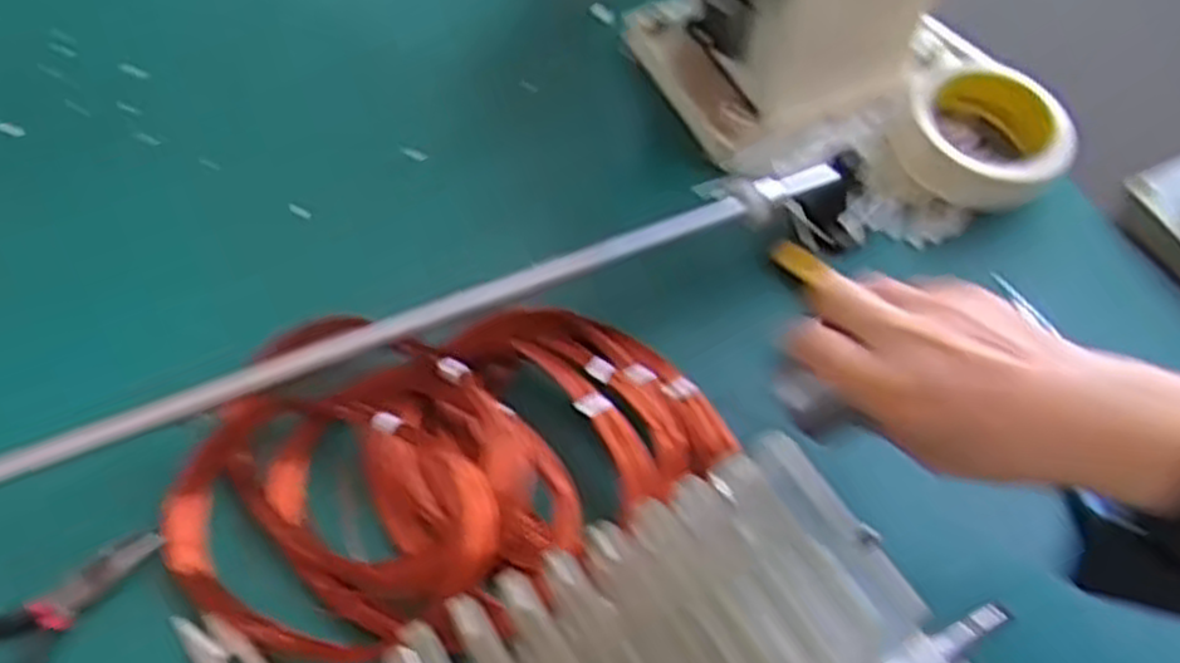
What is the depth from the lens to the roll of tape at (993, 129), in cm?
57.6
